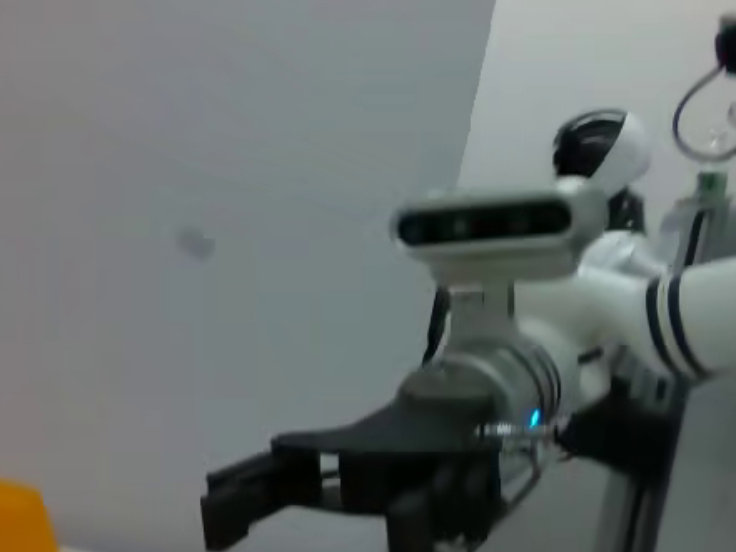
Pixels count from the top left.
sensor-to-surface at (489, 142) distance: 2.5 meters
sensor-to-surface at (730, 381) distance: 1.9 meters
sensor-to-surface at (117, 351) distance: 0.8 meters
sensor-to-surface at (20, 172) distance: 0.8 meters
sensor-to-surface at (211, 115) distance: 0.8 meters
